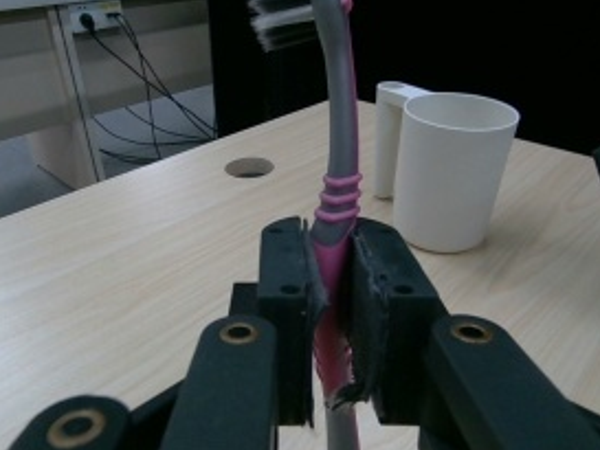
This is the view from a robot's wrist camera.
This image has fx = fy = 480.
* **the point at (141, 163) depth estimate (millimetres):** 1955
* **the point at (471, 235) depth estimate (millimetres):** 340
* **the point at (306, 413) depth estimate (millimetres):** 79
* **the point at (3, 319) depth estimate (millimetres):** 288
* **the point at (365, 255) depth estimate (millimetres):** 89
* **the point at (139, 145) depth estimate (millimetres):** 2071
